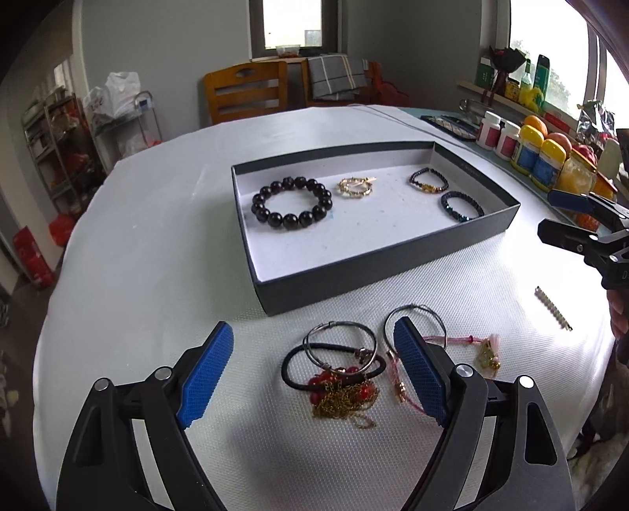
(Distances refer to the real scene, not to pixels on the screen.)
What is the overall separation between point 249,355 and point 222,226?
0.14 meters

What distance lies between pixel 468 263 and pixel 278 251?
0.18 meters

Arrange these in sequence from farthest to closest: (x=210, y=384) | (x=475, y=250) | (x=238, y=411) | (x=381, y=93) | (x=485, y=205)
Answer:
(x=381, y=93)
(x=485, y=205)
(x=475, y=250)
(x=238, y=411)
(x=210, y=384)

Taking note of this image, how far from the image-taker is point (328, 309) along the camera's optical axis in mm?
170

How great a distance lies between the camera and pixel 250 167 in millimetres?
247

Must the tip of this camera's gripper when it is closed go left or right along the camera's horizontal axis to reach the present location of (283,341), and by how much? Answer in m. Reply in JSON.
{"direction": "left", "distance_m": 0.020}

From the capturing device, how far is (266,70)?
2.918ft

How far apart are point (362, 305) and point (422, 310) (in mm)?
47

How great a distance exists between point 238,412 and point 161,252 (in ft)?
0.57

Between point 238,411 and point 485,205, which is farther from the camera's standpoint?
point 485,205

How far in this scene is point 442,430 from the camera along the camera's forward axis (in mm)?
107

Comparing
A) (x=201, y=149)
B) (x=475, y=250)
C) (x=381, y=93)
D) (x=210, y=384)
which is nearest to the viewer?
(x=210, y=384)

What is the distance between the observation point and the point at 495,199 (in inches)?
9.19

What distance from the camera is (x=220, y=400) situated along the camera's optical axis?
0.12m

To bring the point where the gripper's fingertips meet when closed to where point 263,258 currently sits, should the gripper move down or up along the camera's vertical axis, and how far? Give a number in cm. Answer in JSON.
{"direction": "up", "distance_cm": 3.6}

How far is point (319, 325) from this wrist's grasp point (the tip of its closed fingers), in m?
0.03

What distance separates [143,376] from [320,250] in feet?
0.58

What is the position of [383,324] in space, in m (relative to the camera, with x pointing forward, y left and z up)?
(0.161, -0.049, -0.045)

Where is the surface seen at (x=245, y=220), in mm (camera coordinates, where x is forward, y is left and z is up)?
(234, 69, 39)

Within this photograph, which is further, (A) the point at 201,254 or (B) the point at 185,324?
(A) the point at 201,254

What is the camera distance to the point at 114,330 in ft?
0.50

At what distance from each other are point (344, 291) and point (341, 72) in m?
1.22

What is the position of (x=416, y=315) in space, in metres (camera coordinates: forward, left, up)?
(0.165, -0.075, -0.041)

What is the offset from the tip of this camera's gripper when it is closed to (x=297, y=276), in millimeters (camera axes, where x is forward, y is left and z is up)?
(11, 10, 25)

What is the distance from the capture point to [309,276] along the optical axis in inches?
5.74

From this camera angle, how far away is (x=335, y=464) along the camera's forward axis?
0.10 meters

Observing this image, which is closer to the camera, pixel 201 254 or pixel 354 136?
pixel 201 254
